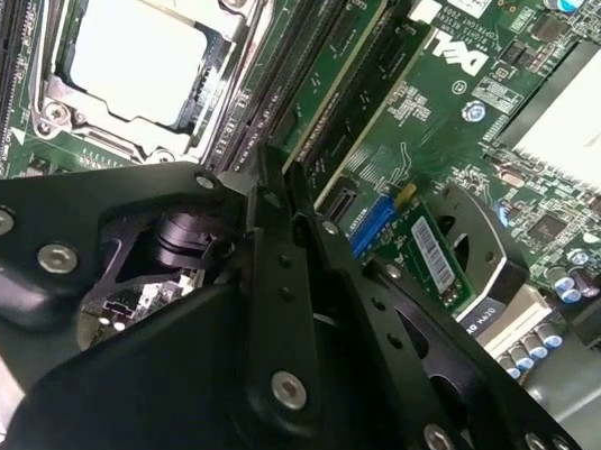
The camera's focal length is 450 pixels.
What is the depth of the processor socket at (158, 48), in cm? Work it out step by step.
True span ≈ 7.7 cm
Edge pixels: (44, 31), (251, 62)
Apparent span = √((251 - 44)² + (62 - 31)²) = 209 px
Distance = focal length × true span / apparent span = 450 × 7.7 / 209 = 16.6 cm
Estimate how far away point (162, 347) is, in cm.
6.9
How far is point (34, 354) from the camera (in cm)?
6.5
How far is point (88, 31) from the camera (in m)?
0.157
